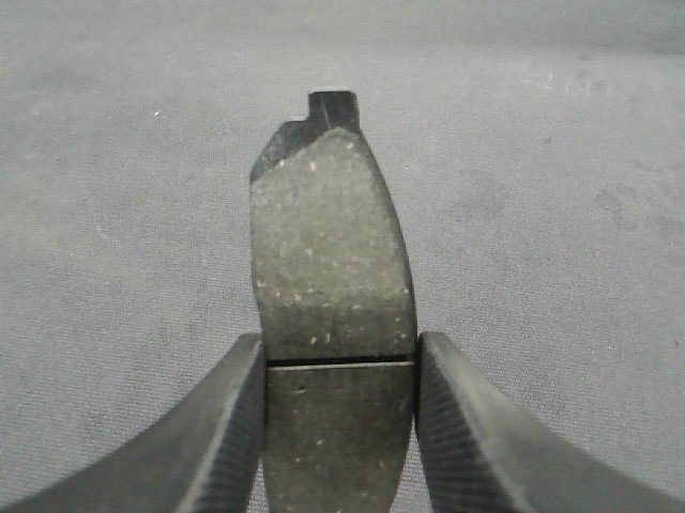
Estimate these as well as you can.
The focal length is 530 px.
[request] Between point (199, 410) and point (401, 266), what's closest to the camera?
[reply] point (199, 410)
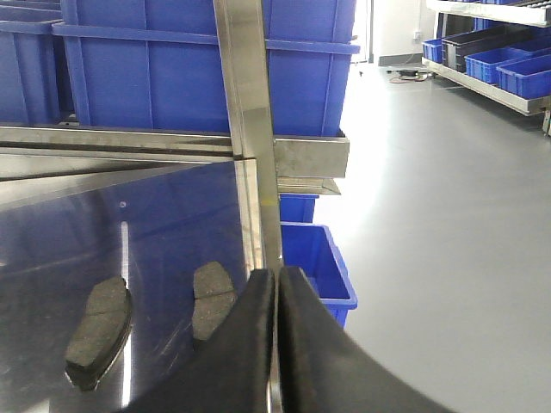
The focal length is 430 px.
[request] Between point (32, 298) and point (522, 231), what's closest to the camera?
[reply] point (32, 298)
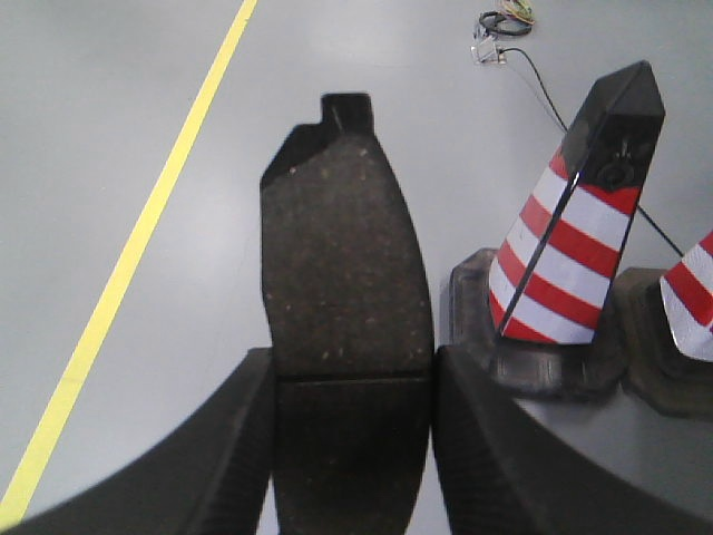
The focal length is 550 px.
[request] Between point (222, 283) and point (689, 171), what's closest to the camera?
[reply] point (222, 283)
